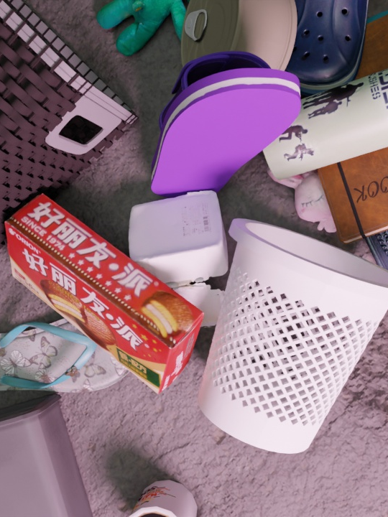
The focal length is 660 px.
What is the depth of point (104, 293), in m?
0.708
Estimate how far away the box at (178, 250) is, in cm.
77.5
